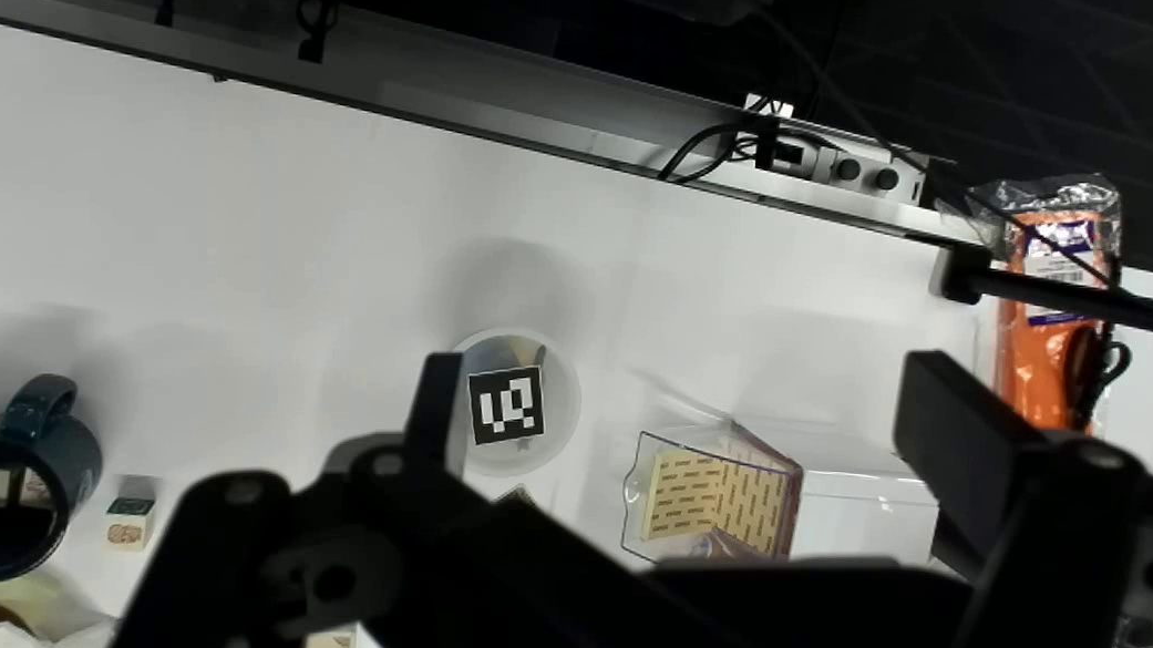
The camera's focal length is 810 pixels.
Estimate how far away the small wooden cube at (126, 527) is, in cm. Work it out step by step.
True size ≈ 3.9 cm
Opposite edges: (123, 550), (131, 497)
Size in pixels = √((131 - 123)² + (550 - 497)²) = 54 px
Depth = focal length × true size / size in pixels = 810 × 3.9 / 54 = 58.5 cm
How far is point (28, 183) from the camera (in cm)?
60.3
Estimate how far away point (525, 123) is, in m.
0.711
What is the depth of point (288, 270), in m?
0.649
